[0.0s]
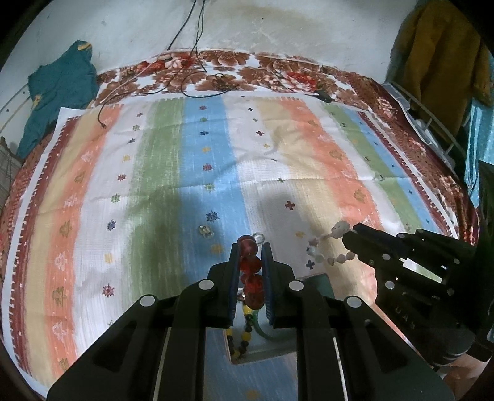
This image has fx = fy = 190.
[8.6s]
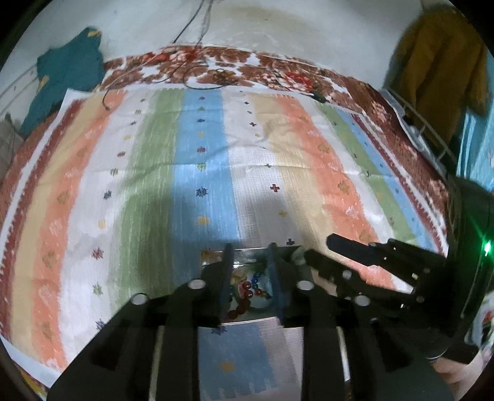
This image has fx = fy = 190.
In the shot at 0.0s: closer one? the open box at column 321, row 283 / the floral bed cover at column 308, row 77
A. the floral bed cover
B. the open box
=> B
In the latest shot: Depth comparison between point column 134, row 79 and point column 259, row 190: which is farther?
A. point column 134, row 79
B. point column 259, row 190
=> A
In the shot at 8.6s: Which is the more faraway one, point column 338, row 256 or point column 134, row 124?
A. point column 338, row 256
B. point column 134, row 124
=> B
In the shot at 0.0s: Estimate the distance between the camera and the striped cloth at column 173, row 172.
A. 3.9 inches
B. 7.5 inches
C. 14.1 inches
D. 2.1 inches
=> C
